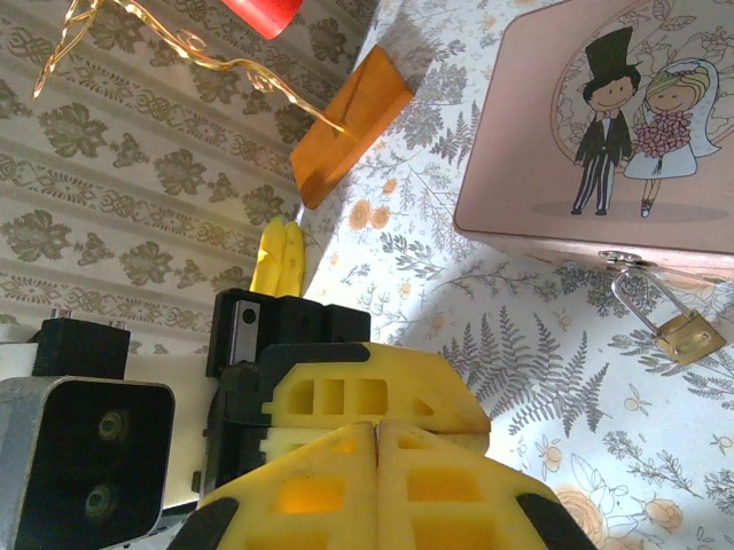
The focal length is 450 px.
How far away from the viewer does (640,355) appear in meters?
0.304

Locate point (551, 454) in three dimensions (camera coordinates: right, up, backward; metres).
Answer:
(0.134, -0.134, -0.330)

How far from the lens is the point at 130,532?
121 mm

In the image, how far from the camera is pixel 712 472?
262 millimetres

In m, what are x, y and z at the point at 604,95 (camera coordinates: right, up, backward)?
(0.147, 0.112, -0.277)

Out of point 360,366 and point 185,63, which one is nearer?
point 360,366

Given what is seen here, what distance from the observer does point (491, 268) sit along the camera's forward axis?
1.339 ft

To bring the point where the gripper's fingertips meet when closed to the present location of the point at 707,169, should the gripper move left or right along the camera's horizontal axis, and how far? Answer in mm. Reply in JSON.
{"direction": "right", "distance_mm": 172}

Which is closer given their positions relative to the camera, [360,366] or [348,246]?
[360,366]

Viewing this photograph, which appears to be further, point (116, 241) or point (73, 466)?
point (116, 241)

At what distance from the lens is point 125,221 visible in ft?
2.013

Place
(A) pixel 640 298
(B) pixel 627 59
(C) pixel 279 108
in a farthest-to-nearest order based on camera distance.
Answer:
(C) pixel 279 108 > (A) pixel 640 298 > (B) pixel 627 59

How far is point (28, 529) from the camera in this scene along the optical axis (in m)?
0.099

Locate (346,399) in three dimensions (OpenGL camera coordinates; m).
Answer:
(-0.007, -0.037, -0.131)

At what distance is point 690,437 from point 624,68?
0.231 m

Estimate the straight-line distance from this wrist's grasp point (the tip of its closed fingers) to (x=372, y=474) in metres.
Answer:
0.025

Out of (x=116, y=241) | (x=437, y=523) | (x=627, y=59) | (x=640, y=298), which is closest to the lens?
(x=437, y=523)

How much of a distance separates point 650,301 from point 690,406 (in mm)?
71

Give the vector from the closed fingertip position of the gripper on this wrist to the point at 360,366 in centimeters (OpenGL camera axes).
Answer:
(-0.4, 0.9, -3.9)

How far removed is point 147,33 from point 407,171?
383 millimetres

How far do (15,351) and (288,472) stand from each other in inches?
3.65

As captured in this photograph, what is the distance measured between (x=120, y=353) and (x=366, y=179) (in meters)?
0.472

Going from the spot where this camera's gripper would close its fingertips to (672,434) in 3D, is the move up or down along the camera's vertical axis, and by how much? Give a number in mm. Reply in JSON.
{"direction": "down", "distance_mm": 66}

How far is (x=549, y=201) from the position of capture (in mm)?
288

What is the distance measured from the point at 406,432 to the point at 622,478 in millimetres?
285

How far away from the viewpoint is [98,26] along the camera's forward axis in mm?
536

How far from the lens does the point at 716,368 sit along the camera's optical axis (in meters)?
0.273
